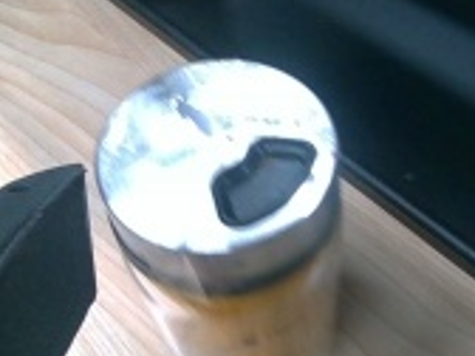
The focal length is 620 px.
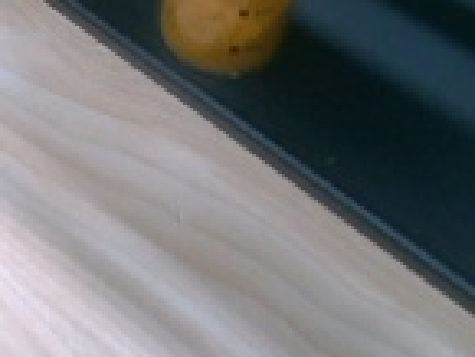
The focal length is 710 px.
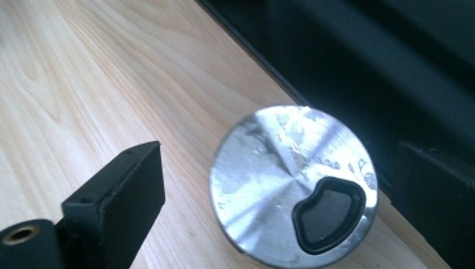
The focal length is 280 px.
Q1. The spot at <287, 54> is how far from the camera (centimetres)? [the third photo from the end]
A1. Estimated at 27.6 centimetres.

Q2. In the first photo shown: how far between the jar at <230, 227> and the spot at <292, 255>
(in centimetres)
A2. Somewhere around 1.6 centimetres.

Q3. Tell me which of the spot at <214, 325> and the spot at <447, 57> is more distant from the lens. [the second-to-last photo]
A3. I think the spot at <447, 57>.

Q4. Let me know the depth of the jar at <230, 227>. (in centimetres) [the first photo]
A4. The camera is 12.7 centimetres from the jar at <230, 227>.

